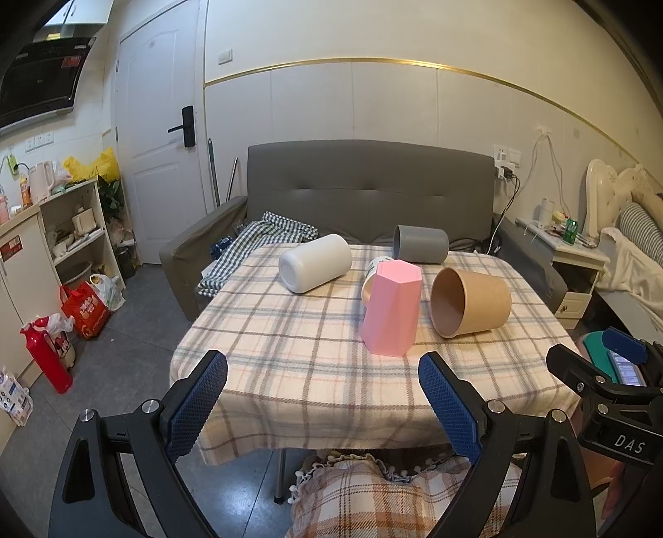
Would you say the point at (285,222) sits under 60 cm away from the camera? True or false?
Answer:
false
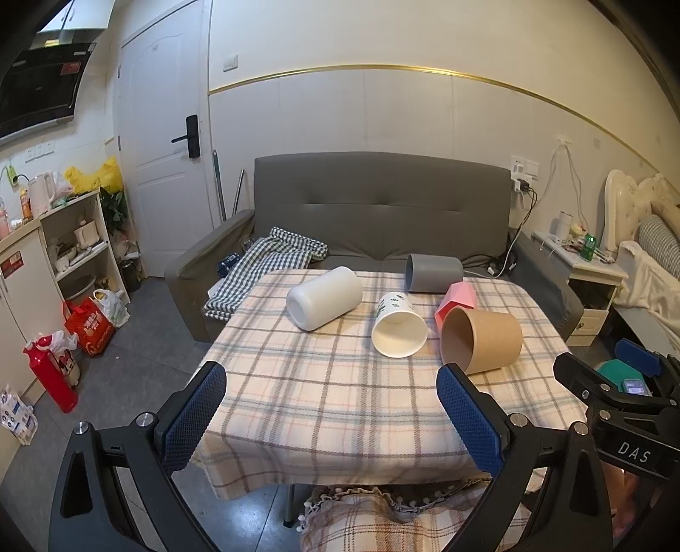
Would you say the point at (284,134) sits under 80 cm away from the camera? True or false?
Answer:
false
